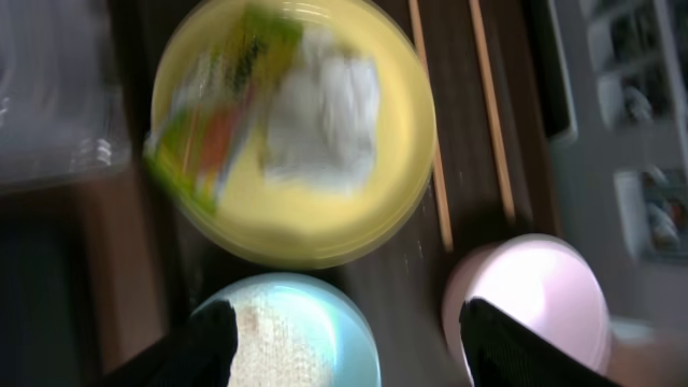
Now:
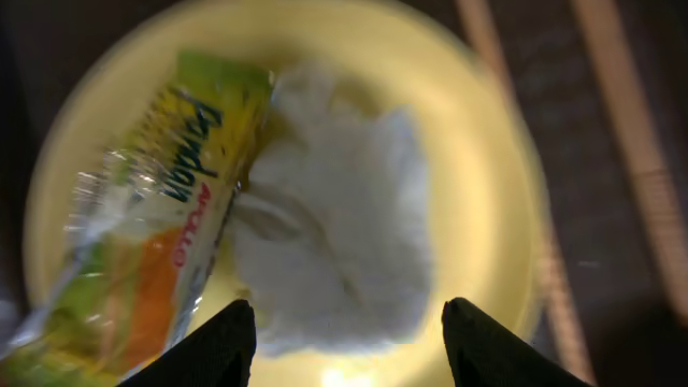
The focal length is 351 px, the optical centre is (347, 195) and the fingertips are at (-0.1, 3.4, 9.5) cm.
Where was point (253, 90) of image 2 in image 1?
[287, 37]
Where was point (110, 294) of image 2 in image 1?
[192, 138]
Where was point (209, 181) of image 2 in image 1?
[254, 83]
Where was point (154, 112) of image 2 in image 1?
[229, 39]
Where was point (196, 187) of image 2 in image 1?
[246, 85]
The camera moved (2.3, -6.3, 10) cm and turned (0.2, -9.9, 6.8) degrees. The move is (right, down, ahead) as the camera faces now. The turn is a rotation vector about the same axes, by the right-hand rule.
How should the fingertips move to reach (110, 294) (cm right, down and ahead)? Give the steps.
Same point in image 1: (192, 138)
Lens distortion: small
With the camera's turn undone = (192, 138) rotated by (-0.2, 9.9, -6.8) degrees = (255, 157)
Disparity in x = 255 - 110 = 145 px
Pixels from centre = 255 - 347 = -92 px
Depth = (focal length × move right - pixels from centre × move ahead) / disparity = (351 × 2.3 - (-92) × 10) / 145 = (807.3 - (-920)) / 145 = 1727.3 / 145 = 11.9 cm
Right of the camera ≈ -8.2 cm
Down from the camera ≈ 3.4 cm
From the fingertips = (right, down, depth) - fingertips = (-8.2, 3.4, 11.9) - (-0.1, 3.4, 9.5) = (-8.1, 0.0, 2.4) cm
Between the fingers? no
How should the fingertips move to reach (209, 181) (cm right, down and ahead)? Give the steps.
Same point in image 1: (254, 83)
Lens distortion: small
With the camera's turn undone = (254, 83) rotated by (-0.2, 9.9, -6.8) degrees = (305, 96)
Disparity in x = 305 - 209 = 96 px
Pixels from centre = 305 - 347 = -42 px
Depth = (focal length × move right - pixels from centre × move ahead) / disparity = (351 × 2.3 - (-42) × 10) / 96 = (807.3 - (-420)) / 96 = 1227.3 / 96 = 12.8 cm
Right of the camera = (x - centre x) × depth / focal length = (209 - 347) × 12.8 / 351 = -5.0 cm
Down from the camera = (y - centre y) × depth / focal length = (181 - 195) × 12.8 / 351 = -0.5 cm
From the fingertips = (right, down, depth) - fingertips = (-5.0, -0.5, 12.8) - (-0.1, 3.4, 9.5) = (-4.9, -3.9, 3.3) cm
Between the fingers? no
